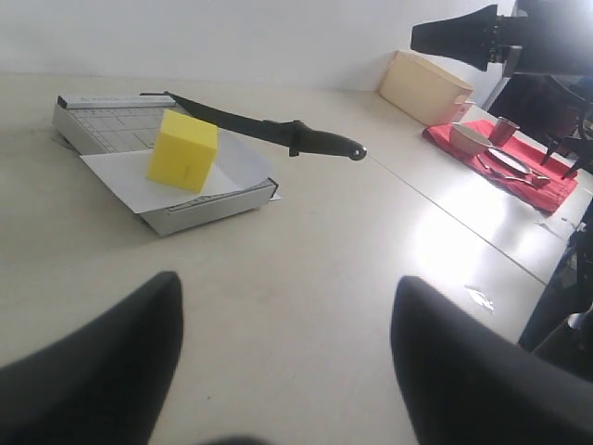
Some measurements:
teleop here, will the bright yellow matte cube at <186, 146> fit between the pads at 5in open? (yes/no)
yes
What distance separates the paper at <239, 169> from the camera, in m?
roughly 0.577m
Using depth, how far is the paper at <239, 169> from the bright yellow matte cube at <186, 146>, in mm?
roughly 119mm
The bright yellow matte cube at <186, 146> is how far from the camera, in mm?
roughly 467mm
